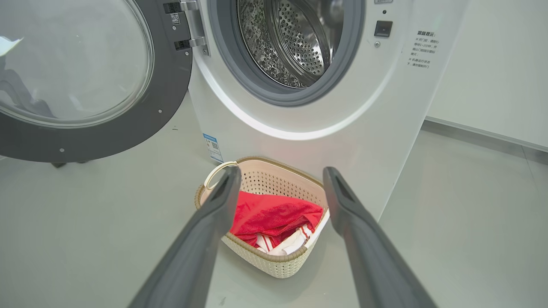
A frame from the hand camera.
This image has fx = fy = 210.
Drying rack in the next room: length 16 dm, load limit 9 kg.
The spot at (440,136) or the spot at (404,205), farther from camera?
Answer:
spot at (440,136)
Depth estimate for the basket at (274,261), please. (Unit: millimetres) Digits only.
Answer:
345
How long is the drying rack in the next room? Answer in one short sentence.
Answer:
The drying rack is 16 dm long.
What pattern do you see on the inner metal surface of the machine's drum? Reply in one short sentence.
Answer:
The metal drum is dotted with many small holes.
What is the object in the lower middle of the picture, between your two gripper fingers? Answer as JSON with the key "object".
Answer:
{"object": "laundry basket"}
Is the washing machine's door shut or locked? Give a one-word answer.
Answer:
Neither
What is the depth value of the spot at (499,146) (millimetres)? Digits only.
Answer:
771
If I'm looking through this camera, how far away is the spot at (58,271) (millimetres)? Digits only.
Answer:
467
